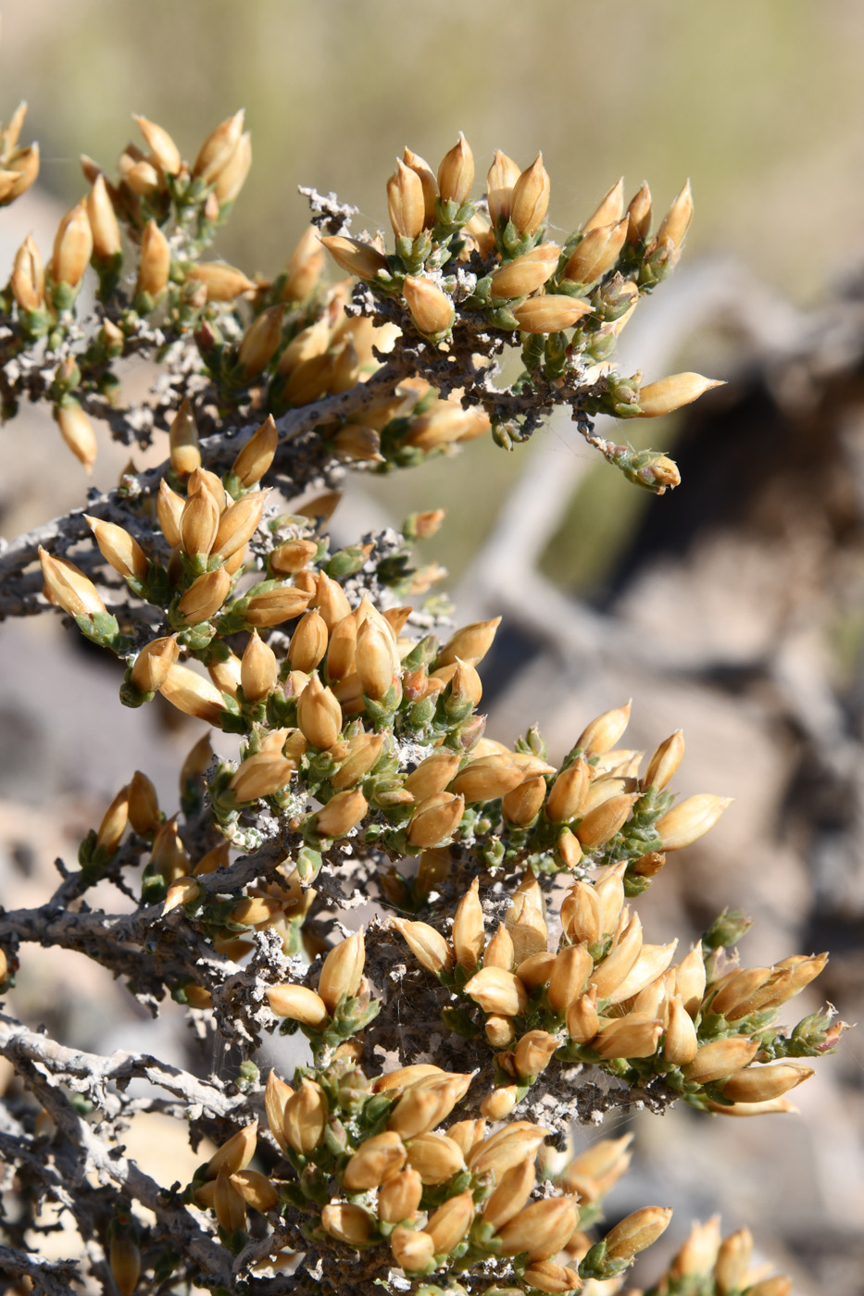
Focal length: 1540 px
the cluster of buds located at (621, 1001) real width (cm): 2.1
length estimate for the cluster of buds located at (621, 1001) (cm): 4.5
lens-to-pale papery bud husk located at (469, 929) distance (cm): 15.4
